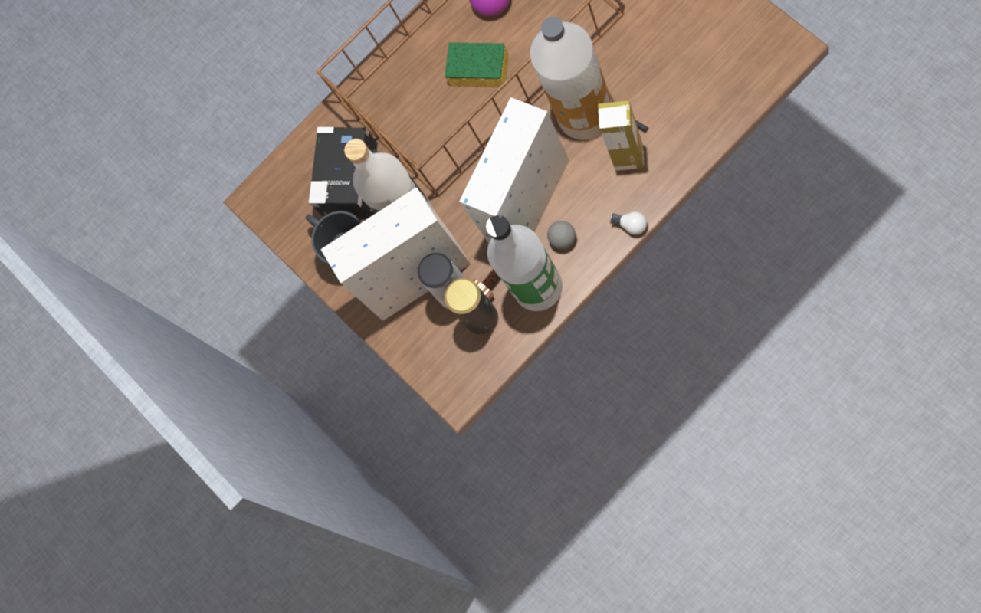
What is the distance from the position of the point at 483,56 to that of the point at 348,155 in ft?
1.27

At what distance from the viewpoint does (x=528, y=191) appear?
2199 millimetres

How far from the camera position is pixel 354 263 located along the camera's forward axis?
83.29 inches

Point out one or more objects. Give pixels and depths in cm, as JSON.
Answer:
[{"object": "bottle", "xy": [570, 77], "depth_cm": 210.2}]

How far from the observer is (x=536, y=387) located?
310.9 centimetres

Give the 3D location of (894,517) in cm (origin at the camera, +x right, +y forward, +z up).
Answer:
(77.3, 289.8, -40.3)

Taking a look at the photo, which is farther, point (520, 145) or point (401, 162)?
point (401, 162)

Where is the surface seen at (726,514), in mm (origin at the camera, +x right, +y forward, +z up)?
(462, 2964, -407)

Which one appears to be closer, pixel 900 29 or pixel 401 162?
pixel 401 162

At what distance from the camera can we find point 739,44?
231.3 cm

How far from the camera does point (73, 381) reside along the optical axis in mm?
3327

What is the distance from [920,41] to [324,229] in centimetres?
146.2

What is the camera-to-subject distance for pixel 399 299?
228.2 cm

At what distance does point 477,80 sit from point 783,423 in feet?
3.42

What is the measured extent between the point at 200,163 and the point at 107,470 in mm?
710

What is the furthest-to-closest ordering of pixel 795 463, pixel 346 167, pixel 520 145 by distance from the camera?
pixel 795 463, pixel 346 167, pixel 520 145

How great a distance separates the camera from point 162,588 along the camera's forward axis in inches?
124.57

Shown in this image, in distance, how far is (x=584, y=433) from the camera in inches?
120.61
